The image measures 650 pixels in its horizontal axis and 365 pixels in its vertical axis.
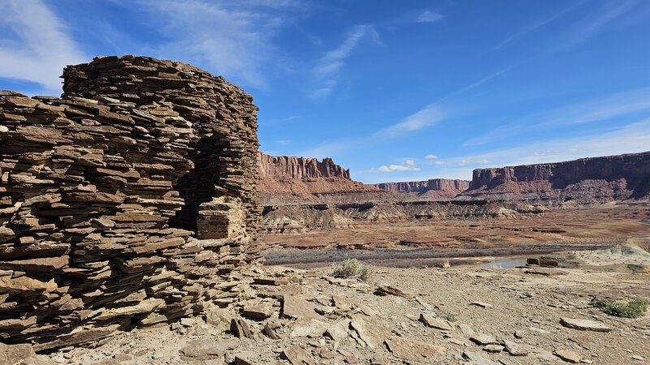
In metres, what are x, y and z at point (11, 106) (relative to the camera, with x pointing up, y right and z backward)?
(1.25, -5.17, -5.58)

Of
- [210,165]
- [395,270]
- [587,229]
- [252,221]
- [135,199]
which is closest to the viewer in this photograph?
[135,199]

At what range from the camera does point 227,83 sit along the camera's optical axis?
42.4ft

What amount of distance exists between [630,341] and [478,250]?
41.0 metres

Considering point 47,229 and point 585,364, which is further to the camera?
point 585,364

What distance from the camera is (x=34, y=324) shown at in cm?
580

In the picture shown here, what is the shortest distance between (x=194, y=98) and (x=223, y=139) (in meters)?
1.59

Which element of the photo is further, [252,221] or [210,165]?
[252,221]

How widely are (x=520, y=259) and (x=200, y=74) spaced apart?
42285 millimetres

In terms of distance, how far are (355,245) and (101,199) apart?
163 ft

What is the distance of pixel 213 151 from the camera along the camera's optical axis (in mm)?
11828

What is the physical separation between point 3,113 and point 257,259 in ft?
31.5

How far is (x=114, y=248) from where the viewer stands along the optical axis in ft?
22.1

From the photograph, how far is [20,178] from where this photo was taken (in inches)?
218

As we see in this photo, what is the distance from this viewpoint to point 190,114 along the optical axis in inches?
443

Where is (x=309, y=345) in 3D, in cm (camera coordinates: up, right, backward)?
(-360, -35, -748)

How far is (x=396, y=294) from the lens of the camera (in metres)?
12.6

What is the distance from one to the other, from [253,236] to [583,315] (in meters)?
12.9

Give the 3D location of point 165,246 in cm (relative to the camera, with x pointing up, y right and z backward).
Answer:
(-147, -364, -771)

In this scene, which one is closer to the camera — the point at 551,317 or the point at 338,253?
the point at 551,317

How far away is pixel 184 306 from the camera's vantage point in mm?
8078

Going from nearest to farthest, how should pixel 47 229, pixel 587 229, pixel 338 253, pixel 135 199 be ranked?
pixel 47 229 → pixel 135 199 → pixel 338 253 → pixel 587 229

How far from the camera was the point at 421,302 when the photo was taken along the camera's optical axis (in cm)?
1248
